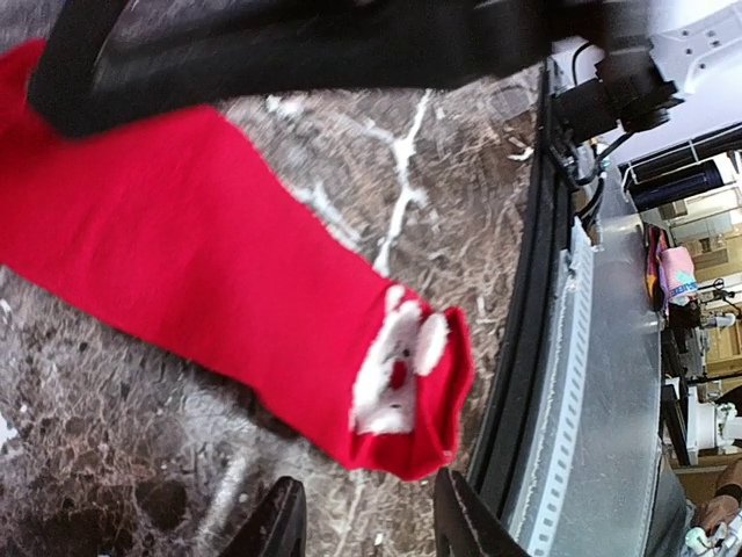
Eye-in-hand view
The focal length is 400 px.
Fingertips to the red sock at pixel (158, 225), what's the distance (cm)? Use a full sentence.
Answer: The separation between the fingertips and the red sock at pixel (158, 225) measures 9.2 centimetres.
